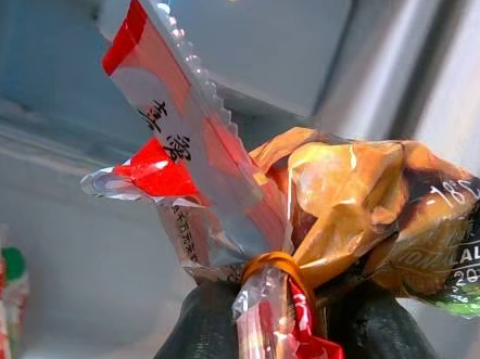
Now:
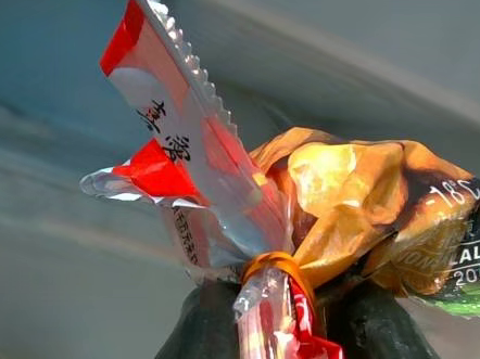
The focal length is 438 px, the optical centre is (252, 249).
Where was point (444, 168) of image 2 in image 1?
on the gripper
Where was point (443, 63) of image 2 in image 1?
[252, 72]
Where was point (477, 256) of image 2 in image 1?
moved
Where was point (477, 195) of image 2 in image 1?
on the gripper
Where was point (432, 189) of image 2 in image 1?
on the gripper
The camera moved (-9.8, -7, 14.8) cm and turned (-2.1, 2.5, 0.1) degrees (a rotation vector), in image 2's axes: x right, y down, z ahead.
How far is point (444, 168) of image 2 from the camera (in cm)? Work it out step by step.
Same point in image 1: it moves with the camera, so can't triangulate
Depth ≈ 8.7 cm
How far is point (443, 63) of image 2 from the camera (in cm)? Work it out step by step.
Same point in image 1: (252, 72)
Lens distortion: small
Without the rotation = (252, 72) rotated by (2.1, -2.5, -0.1) degrees = (232, 53)
Parallax in x = 232 - 443 = -211 px
Pixels from centre = 232 - 252 = -20 px
Depth = (focal length * move right - pixels from centre * move ahead) / parallax = (438 * (-9.8) - (-20) * 14.8) / (-211) = (-4292.4 - (-296)) / (-211) = -3996.4 / (-211) = 18.9 cm
